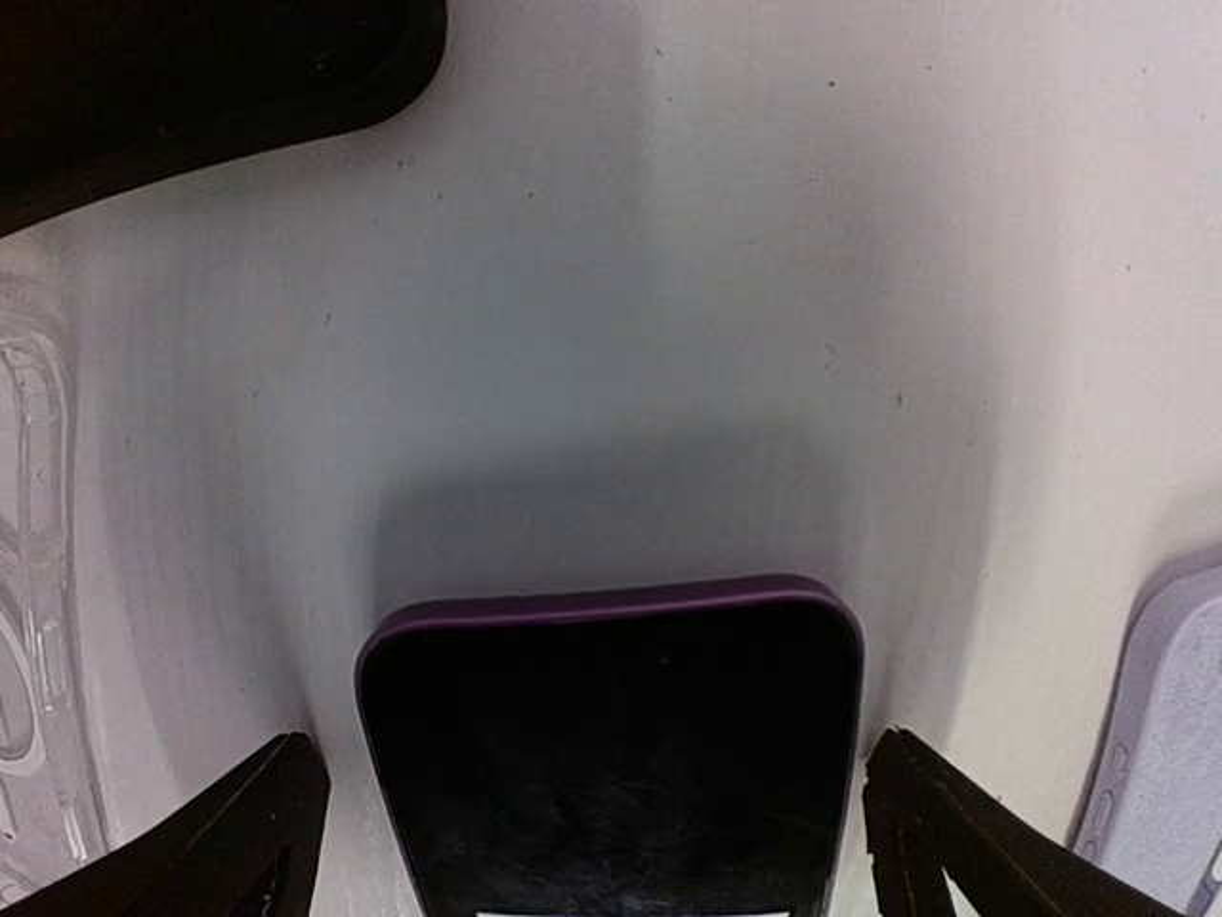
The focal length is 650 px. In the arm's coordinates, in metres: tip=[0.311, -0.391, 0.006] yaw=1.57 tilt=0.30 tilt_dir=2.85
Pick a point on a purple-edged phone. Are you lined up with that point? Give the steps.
Purple-edged phone: at (638, 749)
Where the gripper would land: (591, 784)
Gap right in the image ≈ 0.006 m
Gap up in the image ≈ 0.012 m
Image right, in the arm's axes = (cos(yaw), sin(yaw)) = (cos(1.57), sin(1.57)) = (0.001, 1.000)
Image up, in the arm's axes = (-sin(yaw), cos(yaw)) = (-1.000, 0.001)
Move = gap right · image right + gap up · image up = 0.006 · (0.001, 1.000) + 0.012 · (-1.000, 0.001) = (-0.012, 0.006) m
Goal = tip + move = (0.311, -0.391) + (-0.012, 0.006) = (0.299, -0.385) m
Length of the move = √((-0.012)² + 0.006²) = 0.013 m
Lined up (within 0.02 m)? 0.013 < 0.02, so yes
